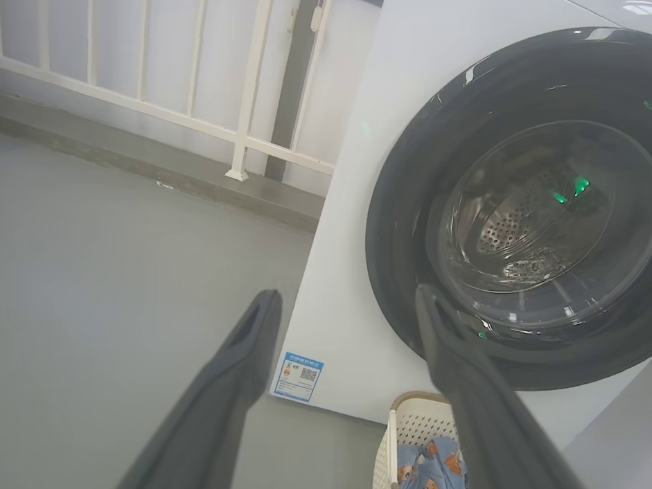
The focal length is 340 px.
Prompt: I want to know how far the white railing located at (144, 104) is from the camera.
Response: Depth: 1312 mm.

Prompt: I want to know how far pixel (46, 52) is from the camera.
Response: Depth: 1268 mm.

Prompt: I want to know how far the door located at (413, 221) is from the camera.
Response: Depth: 438 mm.

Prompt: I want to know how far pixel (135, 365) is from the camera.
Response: Depth: 644 mm.

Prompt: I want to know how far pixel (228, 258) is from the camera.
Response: Depth: 1034 mm.

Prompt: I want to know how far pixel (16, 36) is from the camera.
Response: Depth: 1258 mm.

